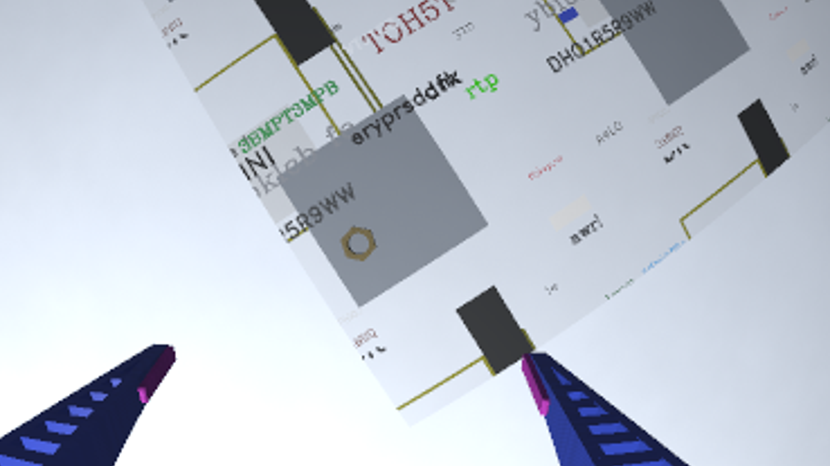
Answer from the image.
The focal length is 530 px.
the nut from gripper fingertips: 3.4 inches
